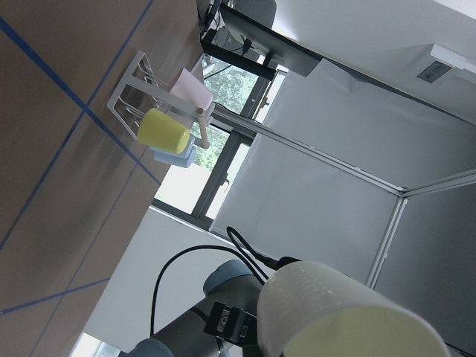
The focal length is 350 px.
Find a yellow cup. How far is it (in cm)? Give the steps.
Location: (161, 132)
Endpoints: (141, 122), (186, 144)
Apparent span = sqrt((186 - 141)^2 + (144 - 122)^2) = 50 px
True span: about 9.4 cm
Depth = focal length * true span / apparent span = 350 * 9.4 / 50 = 65.8 cm
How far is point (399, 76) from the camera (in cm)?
276.5
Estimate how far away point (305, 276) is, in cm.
19.3
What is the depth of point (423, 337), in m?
0.174
